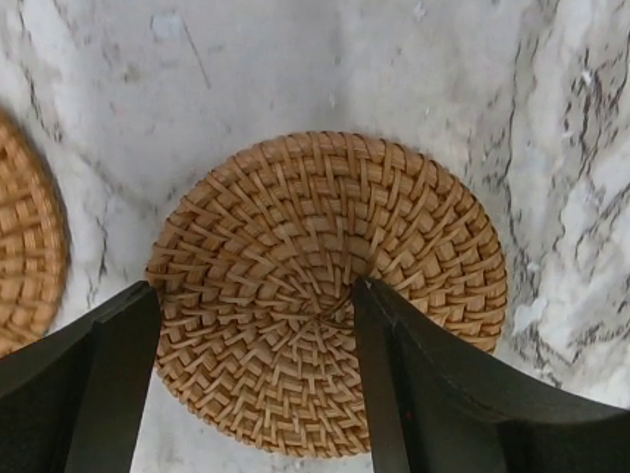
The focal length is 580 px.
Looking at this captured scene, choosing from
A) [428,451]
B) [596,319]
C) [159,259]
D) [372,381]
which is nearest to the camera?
[428,451]

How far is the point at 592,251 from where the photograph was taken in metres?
0.16

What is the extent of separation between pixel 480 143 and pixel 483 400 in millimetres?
87

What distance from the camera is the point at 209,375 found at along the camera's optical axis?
6.21 inches

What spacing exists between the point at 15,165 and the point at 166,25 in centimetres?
5.1

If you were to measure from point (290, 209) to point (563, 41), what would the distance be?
0.08 meters

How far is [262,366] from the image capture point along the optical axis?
0.517 feet

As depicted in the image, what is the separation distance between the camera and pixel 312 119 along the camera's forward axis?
0.464 feet

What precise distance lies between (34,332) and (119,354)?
59mm

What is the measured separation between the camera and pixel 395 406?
0.336 ft

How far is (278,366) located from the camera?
15.8cm

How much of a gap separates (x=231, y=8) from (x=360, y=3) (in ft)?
0.10

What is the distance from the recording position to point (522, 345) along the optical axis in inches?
6.67

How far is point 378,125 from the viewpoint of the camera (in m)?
0.14

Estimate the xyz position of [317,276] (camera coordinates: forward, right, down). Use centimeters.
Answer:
(15.0, 0.1, 1.0)

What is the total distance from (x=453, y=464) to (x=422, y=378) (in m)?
0.02

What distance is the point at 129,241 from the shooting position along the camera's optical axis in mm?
151

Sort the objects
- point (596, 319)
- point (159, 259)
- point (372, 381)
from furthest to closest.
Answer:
point (596, 319) → point (159, 259) → point (372, 381)

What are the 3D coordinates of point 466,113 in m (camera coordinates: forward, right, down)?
(0.143, 0.037, -0.030)

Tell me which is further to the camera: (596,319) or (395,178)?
(596,319)

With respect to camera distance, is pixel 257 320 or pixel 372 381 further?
pixel 257 320

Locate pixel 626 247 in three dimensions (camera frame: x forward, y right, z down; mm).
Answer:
(159, 84, 3)
